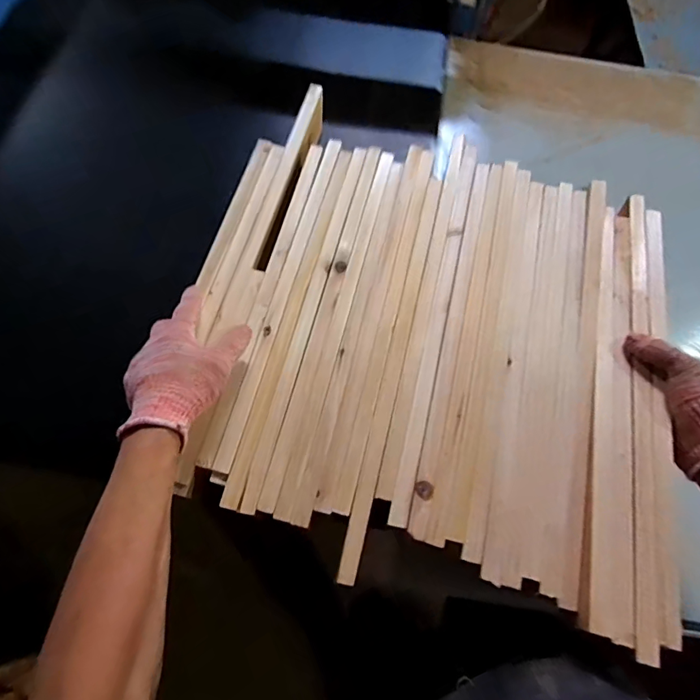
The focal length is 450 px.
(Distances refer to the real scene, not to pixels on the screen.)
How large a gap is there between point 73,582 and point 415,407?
332 millimetres

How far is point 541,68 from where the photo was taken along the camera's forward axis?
0.773m

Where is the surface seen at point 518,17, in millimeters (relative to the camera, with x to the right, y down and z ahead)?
(361, -714, 961)

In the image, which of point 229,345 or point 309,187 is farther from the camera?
point 309,187

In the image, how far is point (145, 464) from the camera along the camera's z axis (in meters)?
0.378

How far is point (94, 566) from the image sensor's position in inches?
12.97

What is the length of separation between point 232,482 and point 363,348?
0.654 feet

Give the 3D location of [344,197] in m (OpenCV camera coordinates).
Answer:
(-0.008, -0.203, 0.596)

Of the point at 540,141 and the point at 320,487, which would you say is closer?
the point at 320,487

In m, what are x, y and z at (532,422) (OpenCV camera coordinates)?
(0.193, 0.077, 0.472)

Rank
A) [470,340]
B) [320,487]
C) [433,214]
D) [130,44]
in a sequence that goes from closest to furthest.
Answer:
[320,487] → [470,340] → [433,214] → [130,44]

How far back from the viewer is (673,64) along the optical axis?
47.58 inches

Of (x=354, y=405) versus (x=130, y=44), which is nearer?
(x=354, y=405)

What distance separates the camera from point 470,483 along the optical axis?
0.452m

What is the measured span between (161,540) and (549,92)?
2.919 feet

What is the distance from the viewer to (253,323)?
20.34 inches

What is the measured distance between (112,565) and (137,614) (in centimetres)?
3.9

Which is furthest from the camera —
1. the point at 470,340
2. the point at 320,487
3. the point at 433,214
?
the point at 433,214

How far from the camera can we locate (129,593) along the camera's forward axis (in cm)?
31.9

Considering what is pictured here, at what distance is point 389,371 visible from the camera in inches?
19.57

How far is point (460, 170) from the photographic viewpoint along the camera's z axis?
59.9 cm

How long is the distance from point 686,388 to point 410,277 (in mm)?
308

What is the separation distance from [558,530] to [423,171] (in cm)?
45.9
